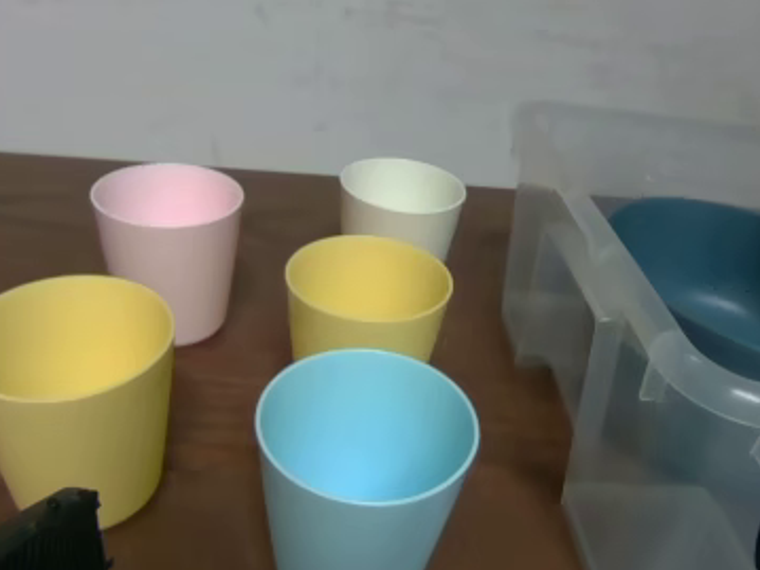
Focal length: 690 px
sideways alignment to the ribbed yellow cup at pixel (x=62, y=348)	15.1 cm to the left
the blue cup at pixel (x=367, y=422) lateral offset from jaws	2.0 cm to the left
axial distance tip to the blue cup at pixel (x=367, y=422)	15.1 cm
